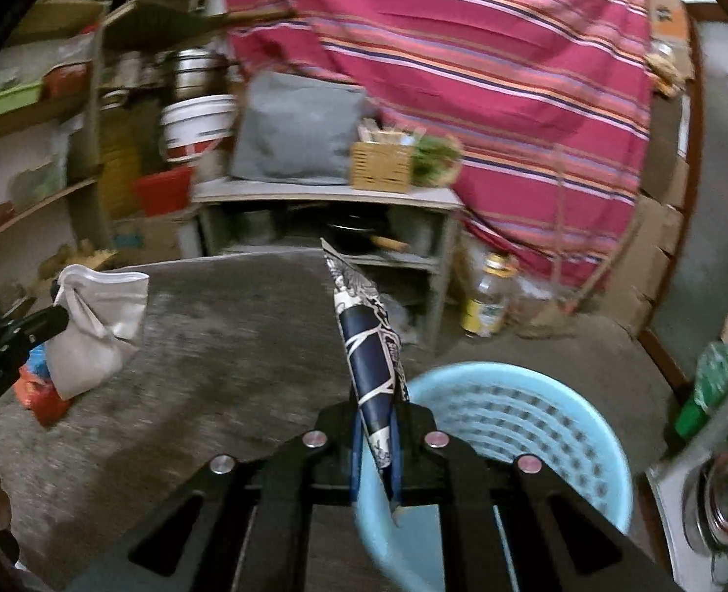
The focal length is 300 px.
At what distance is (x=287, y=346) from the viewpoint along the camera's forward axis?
322 millimetres

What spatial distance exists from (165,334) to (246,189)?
2.031 feet

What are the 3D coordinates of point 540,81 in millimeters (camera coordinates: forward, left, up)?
(792, -669, 835)

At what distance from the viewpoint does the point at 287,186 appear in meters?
0.84

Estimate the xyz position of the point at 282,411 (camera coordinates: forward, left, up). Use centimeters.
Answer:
(24.8, 7.3, -10.2)

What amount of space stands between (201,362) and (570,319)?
144.1 centimetres

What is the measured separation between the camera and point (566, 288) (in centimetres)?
121.0

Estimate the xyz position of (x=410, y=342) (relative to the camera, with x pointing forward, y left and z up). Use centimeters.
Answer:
(107.0, -16.6, -16.6)

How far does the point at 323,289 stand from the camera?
42.3 centimetres

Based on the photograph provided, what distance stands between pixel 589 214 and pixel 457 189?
0.64 meters

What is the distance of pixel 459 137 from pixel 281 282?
91.2 centimetres

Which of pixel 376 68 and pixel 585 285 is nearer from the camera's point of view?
pixel 376 68

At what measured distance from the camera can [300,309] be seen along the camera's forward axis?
1.251 feet

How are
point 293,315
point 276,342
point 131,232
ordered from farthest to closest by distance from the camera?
point 131,232 → point 293,315 → point 276,342

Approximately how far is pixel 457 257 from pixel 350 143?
22.61 inches

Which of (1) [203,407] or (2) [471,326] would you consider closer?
(1) [203,407]

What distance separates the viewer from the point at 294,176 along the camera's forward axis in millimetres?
846

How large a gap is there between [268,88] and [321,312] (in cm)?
79.6

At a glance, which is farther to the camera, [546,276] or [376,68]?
[546,276]

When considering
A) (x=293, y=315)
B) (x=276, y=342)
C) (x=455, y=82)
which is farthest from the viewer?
(x=455, y=82)

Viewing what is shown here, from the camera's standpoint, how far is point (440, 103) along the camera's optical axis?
90.6cm

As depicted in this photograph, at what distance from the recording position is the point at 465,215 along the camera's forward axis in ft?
3.75

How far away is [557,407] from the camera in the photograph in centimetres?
26.2
